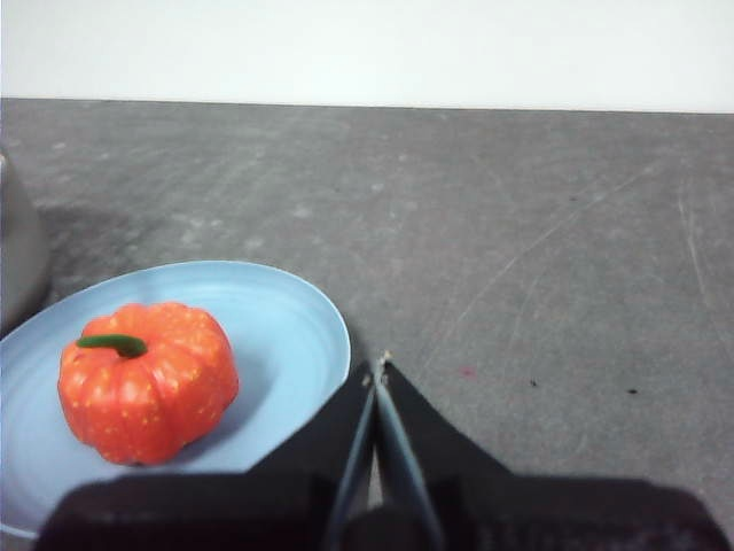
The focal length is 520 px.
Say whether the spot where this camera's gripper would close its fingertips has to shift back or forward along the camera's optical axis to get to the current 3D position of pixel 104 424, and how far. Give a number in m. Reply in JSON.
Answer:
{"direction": "forward", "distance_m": 0.091}

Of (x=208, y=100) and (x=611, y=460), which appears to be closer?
(x=611, y=460)

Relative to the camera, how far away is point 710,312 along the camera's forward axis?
0.340 meters

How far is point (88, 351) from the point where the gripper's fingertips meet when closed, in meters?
0.170

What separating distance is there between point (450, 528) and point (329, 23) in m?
0.745

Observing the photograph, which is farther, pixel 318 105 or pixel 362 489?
pixel 318 105

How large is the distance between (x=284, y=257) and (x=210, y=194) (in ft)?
0.488

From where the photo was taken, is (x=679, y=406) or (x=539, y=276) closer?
(x=679, y=406)

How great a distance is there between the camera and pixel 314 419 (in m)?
0.096

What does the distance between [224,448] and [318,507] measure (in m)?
0.219

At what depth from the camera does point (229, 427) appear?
27.0 cm

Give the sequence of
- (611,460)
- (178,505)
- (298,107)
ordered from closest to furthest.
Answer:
(178,505)
(611,460)
(298,107)

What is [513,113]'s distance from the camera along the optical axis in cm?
70.5

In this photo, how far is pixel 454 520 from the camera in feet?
0.199

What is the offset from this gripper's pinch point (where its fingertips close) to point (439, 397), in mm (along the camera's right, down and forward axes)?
(35, 43, 152)

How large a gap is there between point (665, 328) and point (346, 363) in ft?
0.675

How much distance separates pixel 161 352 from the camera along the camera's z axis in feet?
0.779

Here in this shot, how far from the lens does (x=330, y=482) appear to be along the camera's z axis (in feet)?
0.233

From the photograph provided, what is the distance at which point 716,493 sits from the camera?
0.770 feet

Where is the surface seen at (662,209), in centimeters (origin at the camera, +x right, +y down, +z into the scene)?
(25.2, -5.7, 45.8)

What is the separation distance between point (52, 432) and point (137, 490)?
0.263 metres

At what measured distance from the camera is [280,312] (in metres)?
0.338

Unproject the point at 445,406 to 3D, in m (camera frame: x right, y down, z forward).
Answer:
(0.038, 0.072, 0.281)

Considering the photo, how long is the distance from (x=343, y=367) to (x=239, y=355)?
76mm

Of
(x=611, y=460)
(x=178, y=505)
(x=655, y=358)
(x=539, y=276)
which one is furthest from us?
(x=539, y=276)

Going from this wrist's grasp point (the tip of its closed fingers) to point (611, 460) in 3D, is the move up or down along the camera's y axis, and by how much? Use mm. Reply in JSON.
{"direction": "down", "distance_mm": 64}

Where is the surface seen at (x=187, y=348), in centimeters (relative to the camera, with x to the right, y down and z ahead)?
(-8.8, 3.5, 24.1)
